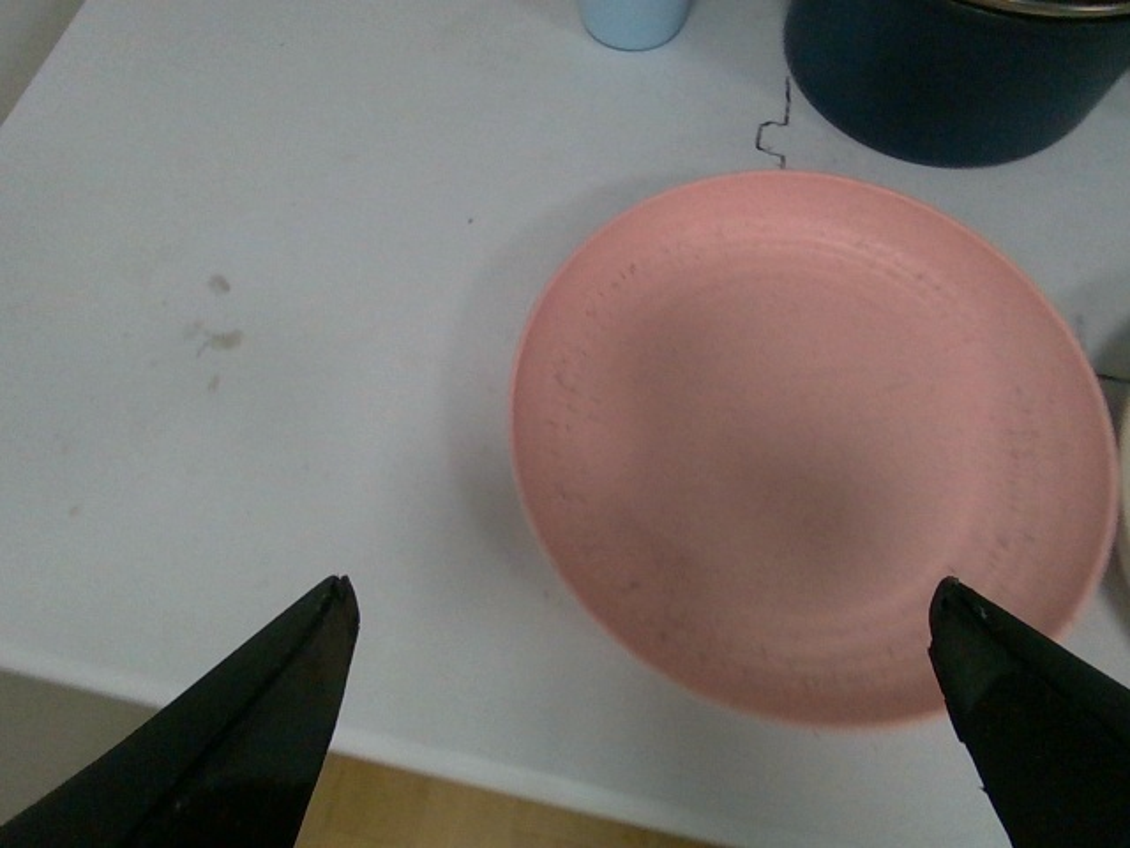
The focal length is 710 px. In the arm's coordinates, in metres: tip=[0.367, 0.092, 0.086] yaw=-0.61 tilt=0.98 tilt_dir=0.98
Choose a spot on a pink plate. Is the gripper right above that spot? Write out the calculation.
Pink plate: at (813, 442)
Going straight down, the gripper lands at: (588, 697)
Error right in the picture ≈ 0.092 m
Error up in the picture ≈ 0.099 m
Picture right, in the arm's axes = (cos(yaw), sin(yaw)) = (cos(-0.61), sin(-0.61)) = (0.820, -0.573)
Picture up, in the arm's axes = (-sin(yaw), cos(yaw)) = (0.573, 0.820)
Move = error right × picture right + error up × picture up = 0.092 × (0.820, -0.573) + 0.099 × (0.573, 0.820) = (0.132, 0.028) m
New position = tip + move = (0.367, 0.092) + (0.132, 0.028) = (0.499, 0.120) m
Distance to move = √(0.132² + 0.028²) = 0.135 m
Lined up (within 0.02 m)? 0.135 ≥ 0.02, so no
